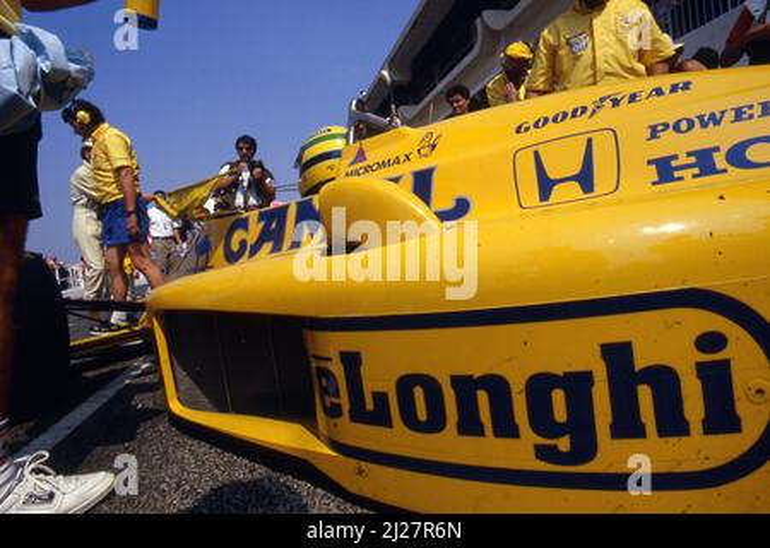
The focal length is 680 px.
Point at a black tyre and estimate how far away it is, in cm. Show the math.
Pixel: (40, 343)
Opposite edges: (38, 256), (40, 415)
Apparent span = √((40 - 38)² + (415 - 256)²) = 159 px
Real span ≈ 60.0 cm
Depth = focal length · real span / apparent span = 680 · 60.0 / 159 = 256.6 cm
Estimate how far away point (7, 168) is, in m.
1.963
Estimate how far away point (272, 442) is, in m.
1.906
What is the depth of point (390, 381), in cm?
167.2
